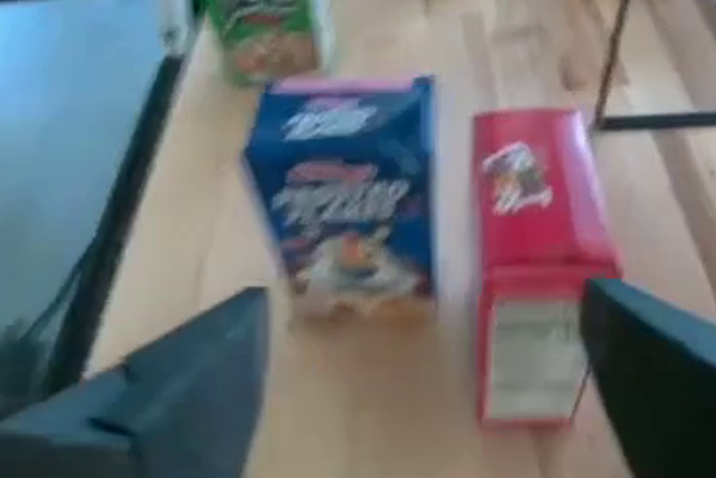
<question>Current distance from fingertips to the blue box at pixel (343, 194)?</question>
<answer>142 millimetres.</answer>
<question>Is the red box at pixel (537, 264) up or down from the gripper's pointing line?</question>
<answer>Down.</answer>
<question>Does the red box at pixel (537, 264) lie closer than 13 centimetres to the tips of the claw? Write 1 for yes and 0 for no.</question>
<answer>1</answer>
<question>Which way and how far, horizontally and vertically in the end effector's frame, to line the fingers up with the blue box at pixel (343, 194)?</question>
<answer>21 millimetres left / 31 millimetres down.</answer>
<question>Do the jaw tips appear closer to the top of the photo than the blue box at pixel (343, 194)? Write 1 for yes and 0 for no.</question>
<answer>0.</answer>
